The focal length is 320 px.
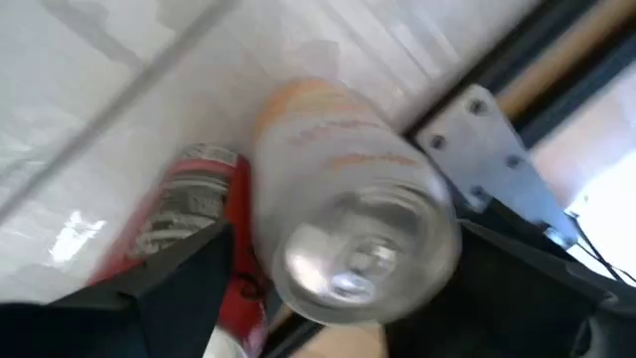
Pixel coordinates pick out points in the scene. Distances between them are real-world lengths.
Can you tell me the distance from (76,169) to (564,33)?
0.306 m

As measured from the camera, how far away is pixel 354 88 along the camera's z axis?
0.633ft

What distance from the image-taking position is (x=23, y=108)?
0.564 feet

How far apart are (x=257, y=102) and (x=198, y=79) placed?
1.37 inches

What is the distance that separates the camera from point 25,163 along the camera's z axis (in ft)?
0.608

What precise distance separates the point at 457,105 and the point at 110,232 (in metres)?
0.239

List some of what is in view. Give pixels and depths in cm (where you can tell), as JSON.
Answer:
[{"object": "pale can", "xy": [342, 199]}, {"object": "red can", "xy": [189, 215], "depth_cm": 12.6}]

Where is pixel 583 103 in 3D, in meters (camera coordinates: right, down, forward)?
(0.180, -0.050, 0.213)

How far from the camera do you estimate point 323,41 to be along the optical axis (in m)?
0.179

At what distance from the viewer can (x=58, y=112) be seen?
6.91 inches

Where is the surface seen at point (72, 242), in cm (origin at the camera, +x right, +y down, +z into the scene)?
(-16.4, 4.3, 21.3)

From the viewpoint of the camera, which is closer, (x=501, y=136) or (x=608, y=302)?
(x=608, y=302)

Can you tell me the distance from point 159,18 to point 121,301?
0.513 feet

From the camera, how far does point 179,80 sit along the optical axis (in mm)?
177

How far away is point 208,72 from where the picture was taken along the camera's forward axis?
0.581ft

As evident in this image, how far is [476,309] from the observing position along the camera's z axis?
102 mm

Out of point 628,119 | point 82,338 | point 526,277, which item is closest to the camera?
point 82,338

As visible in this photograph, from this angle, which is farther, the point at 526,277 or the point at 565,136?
the point at 565,136
